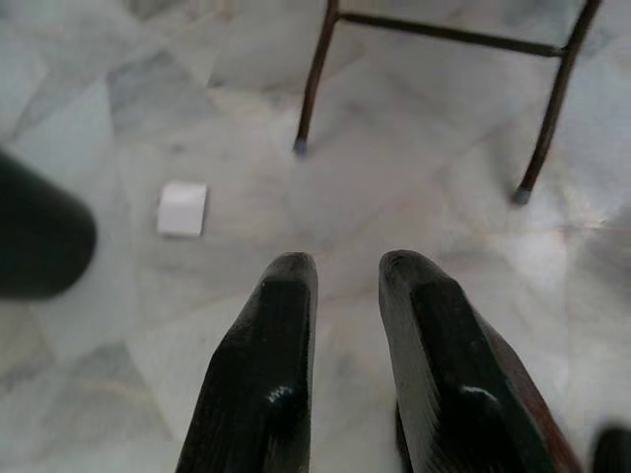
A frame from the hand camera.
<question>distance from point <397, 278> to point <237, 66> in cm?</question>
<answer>87.5</answer>
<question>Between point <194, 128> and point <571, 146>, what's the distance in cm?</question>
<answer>72.1</answer>
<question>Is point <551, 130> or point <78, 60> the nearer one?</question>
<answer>point <551, 130></answer>
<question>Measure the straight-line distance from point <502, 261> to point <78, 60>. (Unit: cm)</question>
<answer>98.7</answer>
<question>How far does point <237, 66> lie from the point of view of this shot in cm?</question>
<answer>85.3</answer>
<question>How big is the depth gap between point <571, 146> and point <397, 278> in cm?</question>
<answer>64.5</answer>
